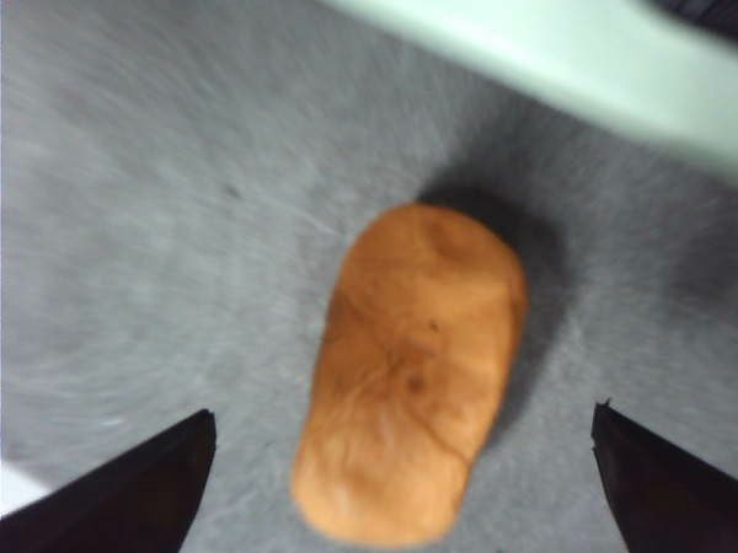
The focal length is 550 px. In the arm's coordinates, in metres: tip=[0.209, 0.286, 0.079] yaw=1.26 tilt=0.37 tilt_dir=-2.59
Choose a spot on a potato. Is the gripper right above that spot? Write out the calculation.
Potato: pixel (410, 372)
Spot straight below the gripper: (415, 417)
Error right in the image: about -0.002 m
Error up in the image: about 0.010 m
Image right, in the arm's axes = (cos(yaw), sin(yaw)) = (cos(1.26), sin(1.26)) = (0.306, 0.952)
Image up, in the arm's axes = (-sin(yaw), cos(yaw)) = (-0.952, 0.306)
Move = error right * image right + error up * image up = -0.002 * (0.306, 0.952) + 0.010 * (-0.952, 0.306) = (-0.010, 0.001) m
Target = tip + move = (0.209, 0.286) + (-0.010, 0.001) = (0.199, 0.287) m
Distance to move = sqrt((-0.010)^2 + 0.001^2) = 0.010 m
Lined up (within 0.02 m)? 0.010 < 0.02, so yes
